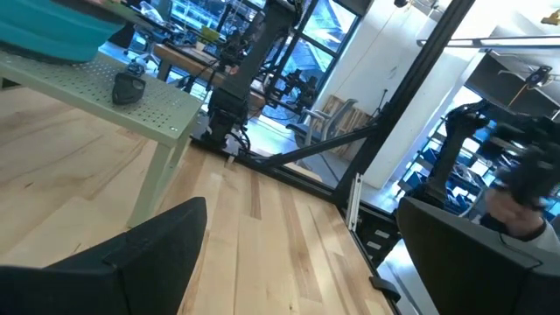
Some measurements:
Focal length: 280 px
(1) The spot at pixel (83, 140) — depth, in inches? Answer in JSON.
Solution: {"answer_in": 17.9}
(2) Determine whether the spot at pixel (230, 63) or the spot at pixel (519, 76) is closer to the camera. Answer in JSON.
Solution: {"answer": "spot at pixel (230, 63)"}
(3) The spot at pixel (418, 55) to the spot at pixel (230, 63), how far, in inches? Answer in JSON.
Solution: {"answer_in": 54.2}
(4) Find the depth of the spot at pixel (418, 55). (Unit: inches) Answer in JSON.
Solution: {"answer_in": 26.0}
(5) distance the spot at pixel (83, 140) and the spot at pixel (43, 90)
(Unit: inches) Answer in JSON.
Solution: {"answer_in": 8.4}
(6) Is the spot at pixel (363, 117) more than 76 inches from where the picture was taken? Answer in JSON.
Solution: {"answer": true}
